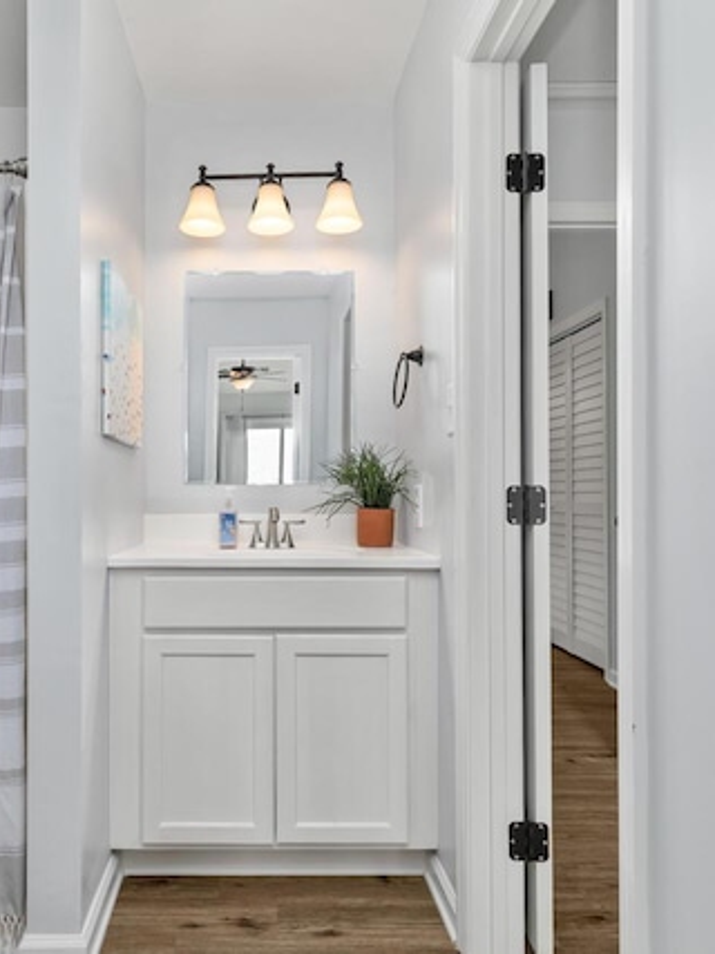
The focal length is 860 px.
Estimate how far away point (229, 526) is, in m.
2.982
